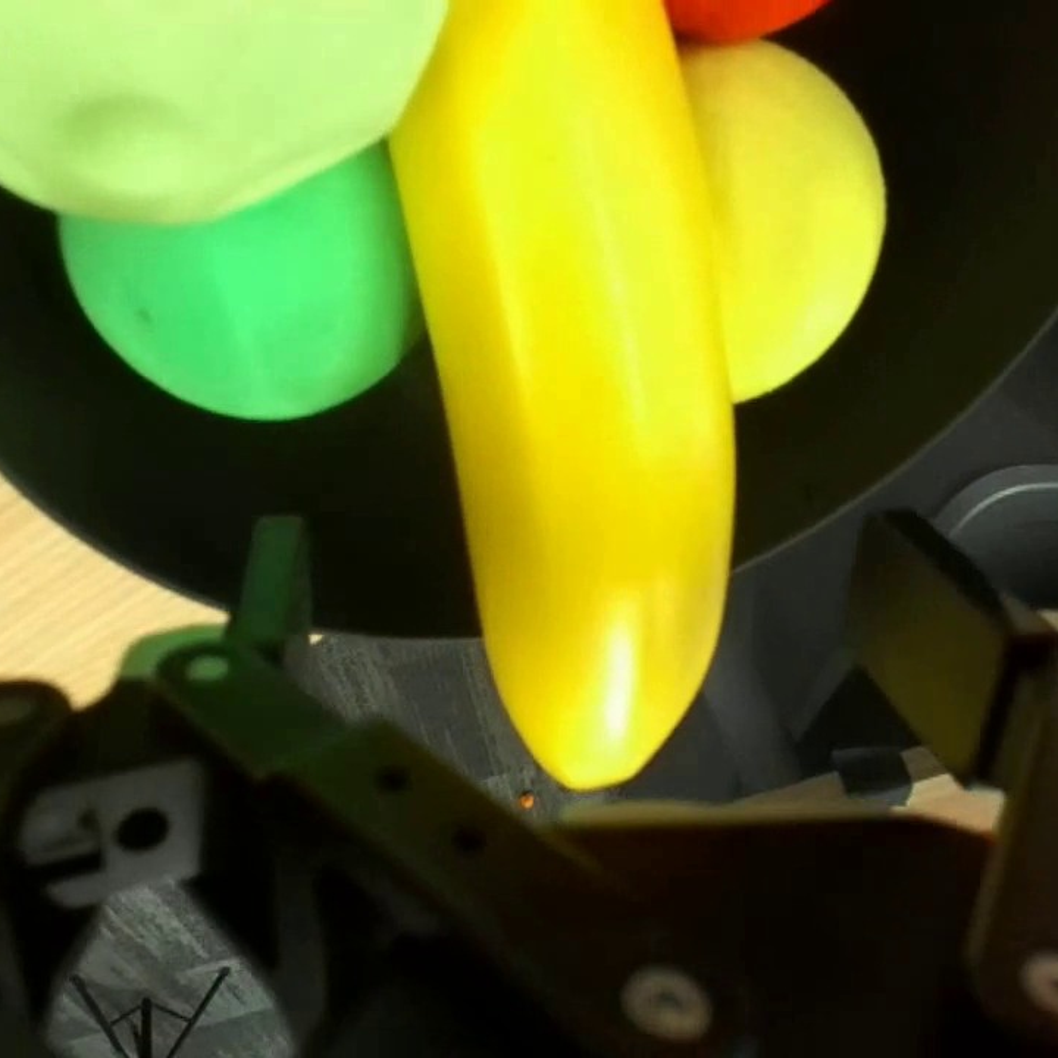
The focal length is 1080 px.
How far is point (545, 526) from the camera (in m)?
0.142
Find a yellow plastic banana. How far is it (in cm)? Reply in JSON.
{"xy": [542, 141], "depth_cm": 12.4}
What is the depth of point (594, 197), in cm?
12.6
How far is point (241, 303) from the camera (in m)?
0.143
